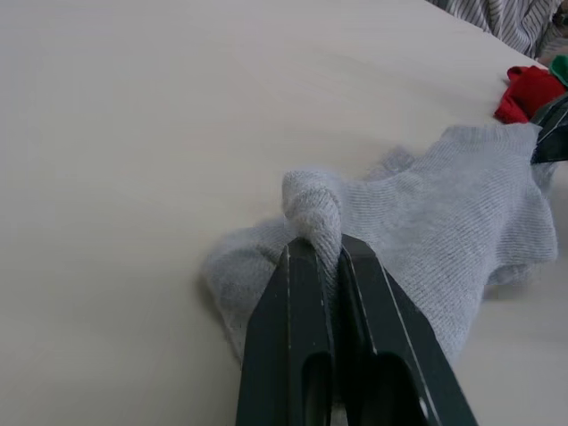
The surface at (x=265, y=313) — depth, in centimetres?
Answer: 6.4 centimetres
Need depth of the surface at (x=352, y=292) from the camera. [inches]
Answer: 2.7 inches
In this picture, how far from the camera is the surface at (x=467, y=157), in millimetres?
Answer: 161 millimetres
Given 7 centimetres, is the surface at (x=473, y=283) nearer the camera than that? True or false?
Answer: false
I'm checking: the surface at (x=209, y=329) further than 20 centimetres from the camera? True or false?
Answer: false
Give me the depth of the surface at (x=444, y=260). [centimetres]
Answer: 10.5 centimetres
